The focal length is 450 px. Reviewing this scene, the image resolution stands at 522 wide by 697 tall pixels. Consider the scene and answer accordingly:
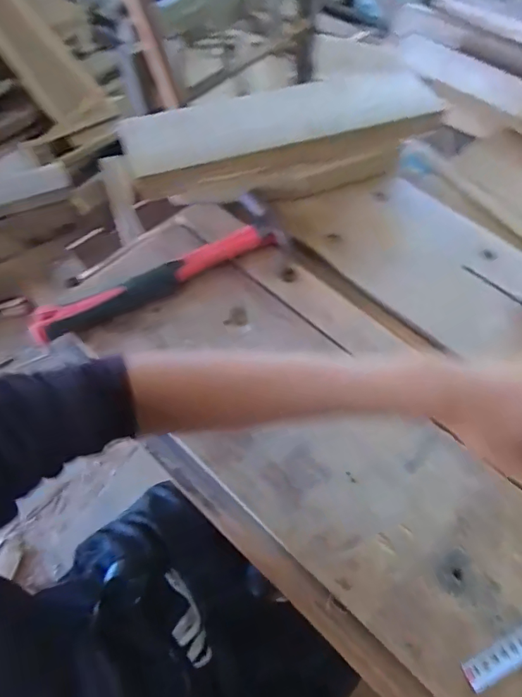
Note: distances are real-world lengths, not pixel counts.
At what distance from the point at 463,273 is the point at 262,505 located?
1.248 ft

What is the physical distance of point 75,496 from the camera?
131.3 cm

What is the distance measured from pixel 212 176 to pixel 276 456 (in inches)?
14.28

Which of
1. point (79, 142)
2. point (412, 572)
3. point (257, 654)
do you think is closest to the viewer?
point (412, 572)

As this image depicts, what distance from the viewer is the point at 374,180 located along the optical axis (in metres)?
0.665

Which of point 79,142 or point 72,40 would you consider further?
point 72,40

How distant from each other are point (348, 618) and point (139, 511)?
362 millimetres

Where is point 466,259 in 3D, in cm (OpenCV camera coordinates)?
(26.6, -11.3, 58.1)

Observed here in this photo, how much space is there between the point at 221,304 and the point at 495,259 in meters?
0.364

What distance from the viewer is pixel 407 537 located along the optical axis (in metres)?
0.414

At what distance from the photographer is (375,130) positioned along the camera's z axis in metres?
0.619

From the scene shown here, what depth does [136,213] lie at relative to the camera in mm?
1196

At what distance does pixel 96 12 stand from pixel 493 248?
2105mm

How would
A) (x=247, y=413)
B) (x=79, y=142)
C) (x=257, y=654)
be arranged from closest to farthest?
(x=247, y=413) → (x=257, y=654) → (x=79, y=142)

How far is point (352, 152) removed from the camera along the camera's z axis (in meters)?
0.625

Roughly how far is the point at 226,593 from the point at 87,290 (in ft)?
1.364

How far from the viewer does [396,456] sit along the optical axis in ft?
1.489

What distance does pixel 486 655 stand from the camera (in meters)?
0.360

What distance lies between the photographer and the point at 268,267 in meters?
0.592

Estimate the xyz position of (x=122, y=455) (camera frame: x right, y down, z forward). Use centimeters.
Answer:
(-40.6, 32.1, 135.2)

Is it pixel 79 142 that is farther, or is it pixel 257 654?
pixel 79 142

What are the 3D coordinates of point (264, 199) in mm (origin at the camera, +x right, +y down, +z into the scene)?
(6, -203, 645)

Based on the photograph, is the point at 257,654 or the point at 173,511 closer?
the point at 257,654
